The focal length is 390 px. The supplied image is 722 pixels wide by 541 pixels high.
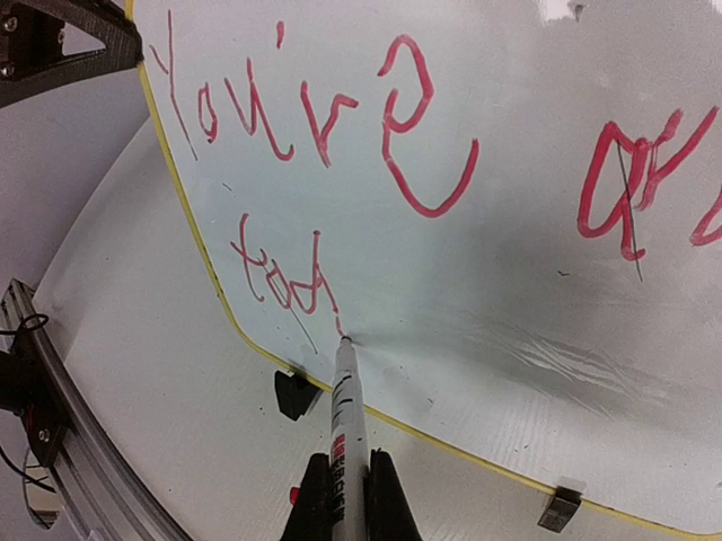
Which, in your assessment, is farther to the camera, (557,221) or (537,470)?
(537,470)

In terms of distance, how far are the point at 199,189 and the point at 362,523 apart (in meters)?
0.143

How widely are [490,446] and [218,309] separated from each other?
21.8 centimetres

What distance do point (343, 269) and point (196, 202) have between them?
0.082 meters

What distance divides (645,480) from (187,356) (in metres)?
0.298

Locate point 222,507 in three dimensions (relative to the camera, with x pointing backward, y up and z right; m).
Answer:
(-0.217, -0.158, -0.087)

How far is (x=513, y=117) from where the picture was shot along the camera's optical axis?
69 millimetres

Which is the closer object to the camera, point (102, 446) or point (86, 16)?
point (86, 16)

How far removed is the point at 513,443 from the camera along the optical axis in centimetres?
13.9

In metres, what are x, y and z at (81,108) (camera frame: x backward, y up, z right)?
(-0.419, 0.228, -0.380)

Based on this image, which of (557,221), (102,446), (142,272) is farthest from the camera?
(142,272)

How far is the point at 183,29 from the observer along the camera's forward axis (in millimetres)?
106

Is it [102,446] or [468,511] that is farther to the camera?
[102,446]

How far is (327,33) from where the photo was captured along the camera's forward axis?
0.081 m

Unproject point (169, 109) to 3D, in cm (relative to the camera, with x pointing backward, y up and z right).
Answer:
(-13.7, 6.6, -7.5)

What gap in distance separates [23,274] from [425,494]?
58.2 centimetres

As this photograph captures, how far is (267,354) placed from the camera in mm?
228

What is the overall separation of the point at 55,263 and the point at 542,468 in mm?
582

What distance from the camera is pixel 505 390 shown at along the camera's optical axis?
0.122 metres

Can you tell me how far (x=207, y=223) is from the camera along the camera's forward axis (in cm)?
17.2

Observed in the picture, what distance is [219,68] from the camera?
0.108 meters

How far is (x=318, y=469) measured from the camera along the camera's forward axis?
0.082 metres

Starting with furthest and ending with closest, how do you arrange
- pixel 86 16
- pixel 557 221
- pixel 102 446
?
pixel 102 446 > pixel 86 16 > pixel 557 221
